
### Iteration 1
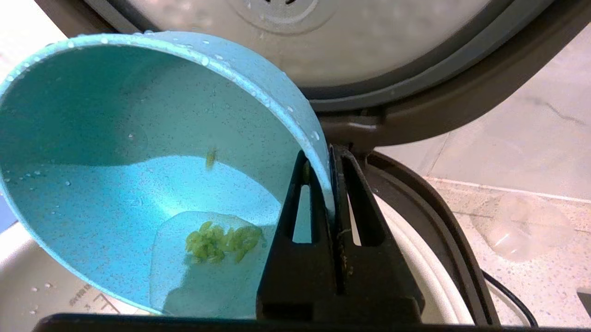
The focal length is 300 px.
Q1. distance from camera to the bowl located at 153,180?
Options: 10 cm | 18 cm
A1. 18 cm


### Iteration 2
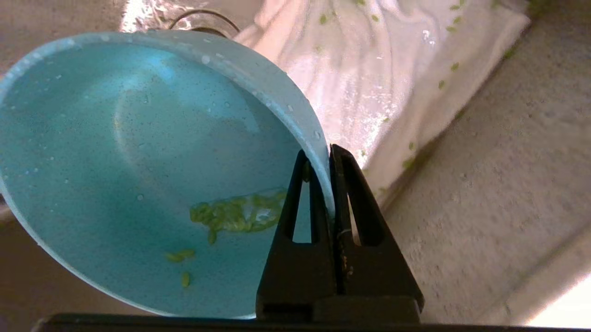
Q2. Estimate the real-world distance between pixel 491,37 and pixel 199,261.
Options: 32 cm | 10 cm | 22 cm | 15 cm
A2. 32 cm

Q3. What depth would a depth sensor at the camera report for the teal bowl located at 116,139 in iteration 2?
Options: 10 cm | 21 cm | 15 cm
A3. 15 cm

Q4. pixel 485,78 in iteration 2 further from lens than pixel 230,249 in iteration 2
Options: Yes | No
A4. Yes

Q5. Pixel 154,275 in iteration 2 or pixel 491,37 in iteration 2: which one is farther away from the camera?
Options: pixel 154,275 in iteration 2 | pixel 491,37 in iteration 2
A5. pixel 491,37 in iteration 2

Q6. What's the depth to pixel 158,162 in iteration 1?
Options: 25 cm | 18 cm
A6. 18 cm

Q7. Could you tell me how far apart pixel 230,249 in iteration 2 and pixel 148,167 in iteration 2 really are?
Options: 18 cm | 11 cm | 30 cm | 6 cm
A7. 6 cm

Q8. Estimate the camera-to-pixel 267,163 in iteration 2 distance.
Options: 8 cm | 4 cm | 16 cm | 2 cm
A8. 16 cm

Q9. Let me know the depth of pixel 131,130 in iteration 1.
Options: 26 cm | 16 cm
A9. 16 cm

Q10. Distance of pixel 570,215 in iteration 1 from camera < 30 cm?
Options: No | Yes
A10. No

